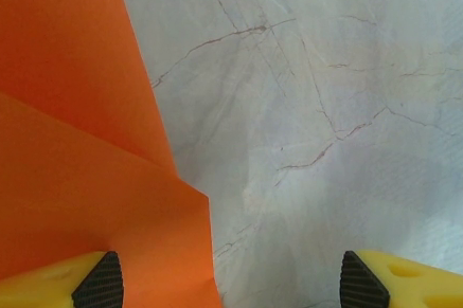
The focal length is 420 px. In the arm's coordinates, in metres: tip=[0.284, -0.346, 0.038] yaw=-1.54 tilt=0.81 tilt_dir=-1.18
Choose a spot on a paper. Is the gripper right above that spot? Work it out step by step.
Paper: pixel (33, 161)
Going straight down, the gripper lands at: (185, 247)
Offset right in the image: about -0.032 m
Offset up in the image: about 0.029 m
Image right, in the arm's axes = (cos(yaw), sin(yaw)) = (cos(-1.54), sin(-1.54)) = (0.031, -1.000)
Image up, in the arm's axes = (-sin(yaw), cos(yaw)) = (1.000, 0.031)
Move = offset right * image right + offset up * image up = -0.032 * (0.031, -1.000) + 0.029 * (1.000, 0.031) = (0.028, 0.033) m
Target = tip + move = (0.284, -0.346) + (0.028, 0.033) = (0.312, -0.313) m
Length of the move = sqrt(0.028^2 + 0.033^2) = 0.043 m
Lined up (within 0.02 m)? 0.043 >= 0.02, so no
